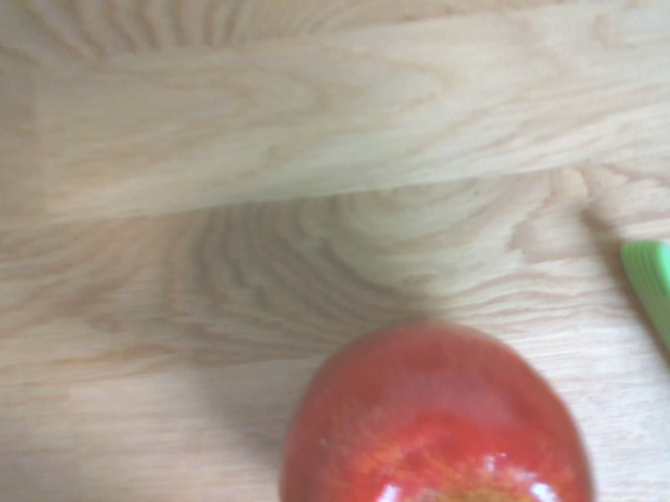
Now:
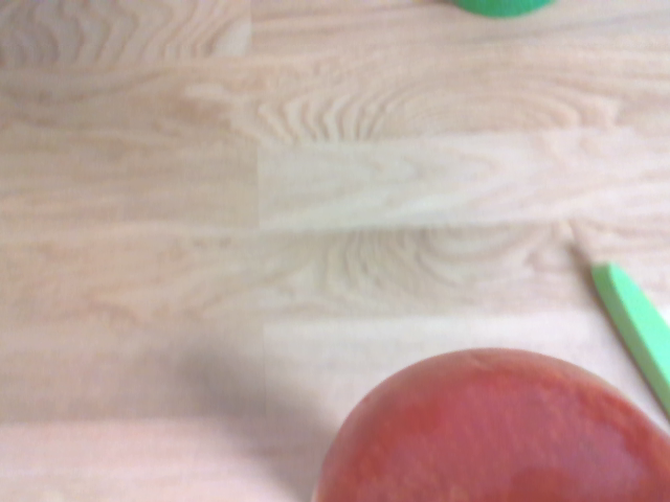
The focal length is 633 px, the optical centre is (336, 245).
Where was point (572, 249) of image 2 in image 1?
[586, 215]
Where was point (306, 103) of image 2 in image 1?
out of view
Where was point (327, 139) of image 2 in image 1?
[154, 47]
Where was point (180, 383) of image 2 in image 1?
out of view
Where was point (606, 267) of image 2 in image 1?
[651, 245]
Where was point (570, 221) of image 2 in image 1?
[581, 167]
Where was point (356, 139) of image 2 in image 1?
[206, 45]
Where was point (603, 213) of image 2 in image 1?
[637, 150]
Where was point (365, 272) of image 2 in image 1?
[240, 280]
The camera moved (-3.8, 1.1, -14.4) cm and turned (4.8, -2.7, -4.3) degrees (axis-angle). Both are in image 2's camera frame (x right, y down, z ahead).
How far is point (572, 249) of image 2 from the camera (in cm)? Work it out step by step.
Match in image 1: (586, 215)
Lens distortion: small
With the camera's turn undone = (586, 215) rotated by (-4.8, 2.7, 4.3) degrees = (621, 288)
Disparity in x = 621 - 572 = 49 px
Pixels from centre = 621 - 336 = 285 px
Depth = (focal length · move right - pixels from centre · move ahead) / disparity = (633 · (-3.8) - 285 · (-14.4)) / 49 = (-2405.4 - (-4104)) / 49 = 1698.6 / 49 = 34.7 cm
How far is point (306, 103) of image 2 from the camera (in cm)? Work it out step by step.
Match in image 1: out of view, so can't triangulate
Estimated depth ≈ 34.7 cm
